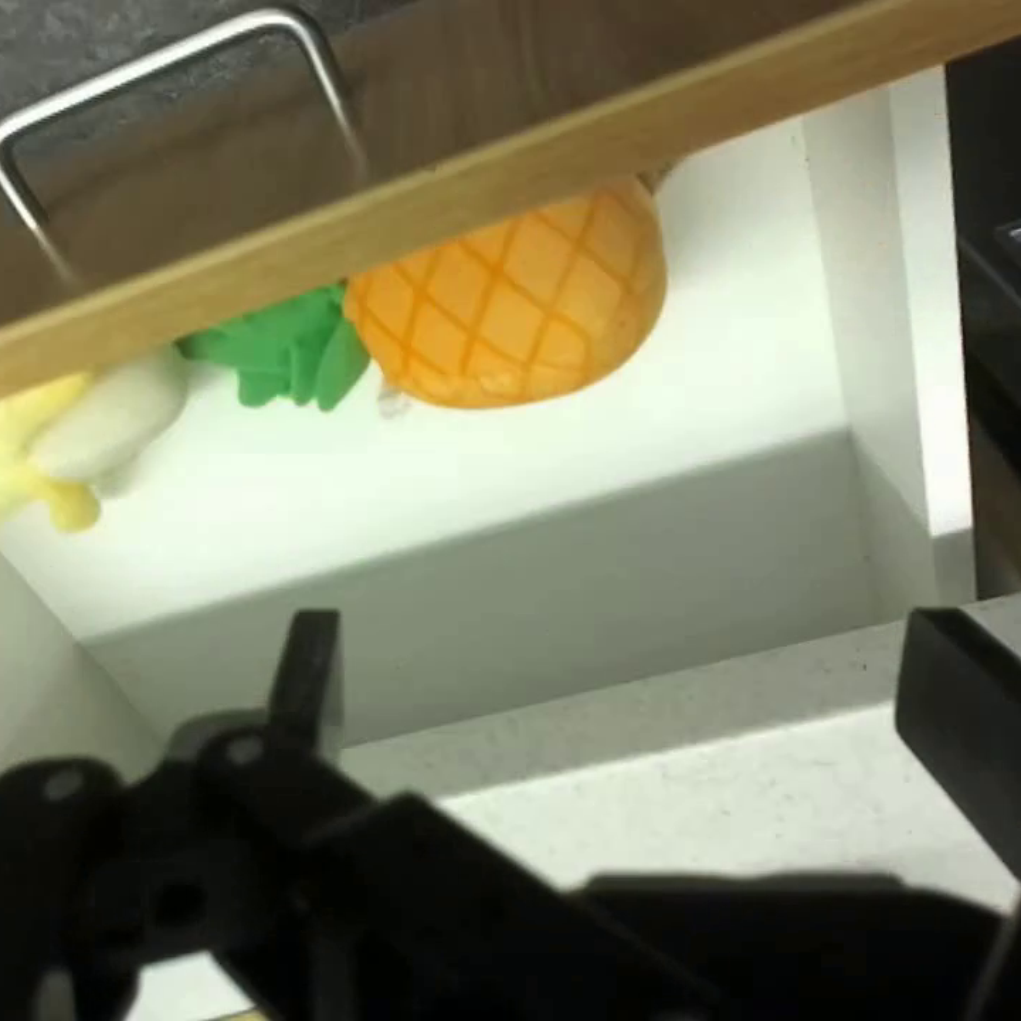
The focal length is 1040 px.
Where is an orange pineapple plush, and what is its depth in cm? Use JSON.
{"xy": [509, 314], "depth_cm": 30.2}
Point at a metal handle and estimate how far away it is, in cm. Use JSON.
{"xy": [31, 210], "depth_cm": 31.2}
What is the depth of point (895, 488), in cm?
36.2
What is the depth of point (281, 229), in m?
0.234
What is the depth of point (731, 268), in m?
0.380
